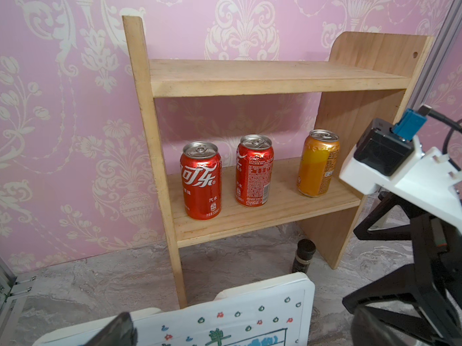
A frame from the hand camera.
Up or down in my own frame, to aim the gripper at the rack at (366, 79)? Up.
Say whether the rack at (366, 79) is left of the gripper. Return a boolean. False
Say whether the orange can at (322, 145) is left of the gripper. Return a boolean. False
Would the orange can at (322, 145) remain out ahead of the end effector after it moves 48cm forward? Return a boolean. False
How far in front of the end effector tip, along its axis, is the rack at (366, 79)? ~0.285m.
